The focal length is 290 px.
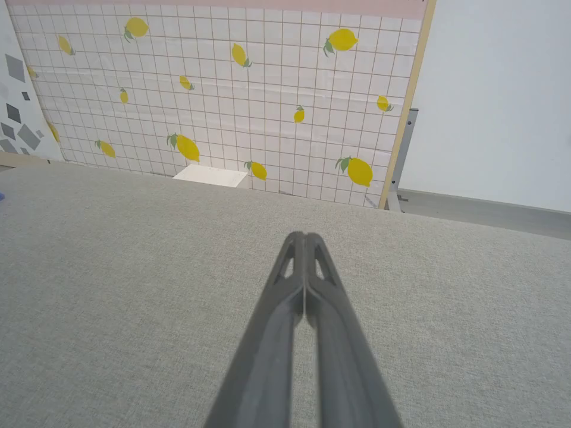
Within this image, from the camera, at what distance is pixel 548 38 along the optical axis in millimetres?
691

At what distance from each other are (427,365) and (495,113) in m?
0.87

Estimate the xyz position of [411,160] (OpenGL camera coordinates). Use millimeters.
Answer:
(411, 173, -944)

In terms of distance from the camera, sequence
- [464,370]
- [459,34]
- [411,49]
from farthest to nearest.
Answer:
[459,34]
[411,49]
[464,370]

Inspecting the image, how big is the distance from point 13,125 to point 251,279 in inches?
51.63

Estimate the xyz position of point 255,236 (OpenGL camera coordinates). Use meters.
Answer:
(-0.035, -0.027, -0.342)

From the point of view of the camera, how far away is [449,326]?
9.92 inches

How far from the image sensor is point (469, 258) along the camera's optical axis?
0.33 metres

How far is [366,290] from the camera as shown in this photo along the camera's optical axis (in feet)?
0.92

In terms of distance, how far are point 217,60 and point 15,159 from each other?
1.00m

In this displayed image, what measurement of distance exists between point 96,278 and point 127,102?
0.81m

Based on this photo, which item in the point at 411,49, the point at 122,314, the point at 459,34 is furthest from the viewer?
the point at 459,34

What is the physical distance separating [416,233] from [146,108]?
34.12 inches

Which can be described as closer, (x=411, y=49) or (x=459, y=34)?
(x=411, y=49)

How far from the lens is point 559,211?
908 millimetres

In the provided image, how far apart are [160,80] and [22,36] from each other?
476mm

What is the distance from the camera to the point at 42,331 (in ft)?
0.75

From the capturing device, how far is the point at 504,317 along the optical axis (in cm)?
26.2

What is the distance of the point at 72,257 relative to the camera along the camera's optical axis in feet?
0.98

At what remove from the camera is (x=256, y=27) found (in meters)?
0.70

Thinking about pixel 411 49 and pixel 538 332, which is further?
pixel 411 49

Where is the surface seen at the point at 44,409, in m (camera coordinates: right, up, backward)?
(-0.154, -0.125, -0.181)

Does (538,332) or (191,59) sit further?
(191,59)
